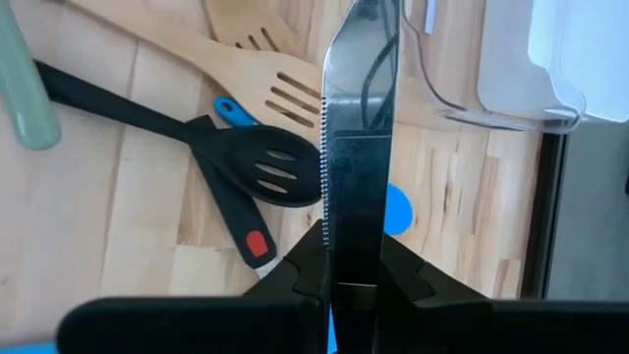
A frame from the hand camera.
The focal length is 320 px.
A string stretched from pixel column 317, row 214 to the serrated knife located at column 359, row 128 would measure 21.0 centimeters.
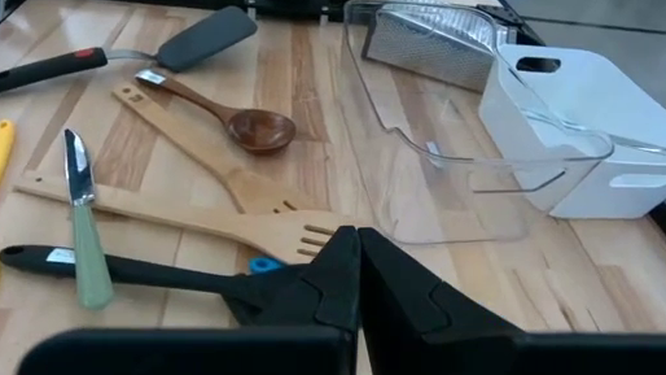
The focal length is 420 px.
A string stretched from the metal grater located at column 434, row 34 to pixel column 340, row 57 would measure 12.7 centimeters.
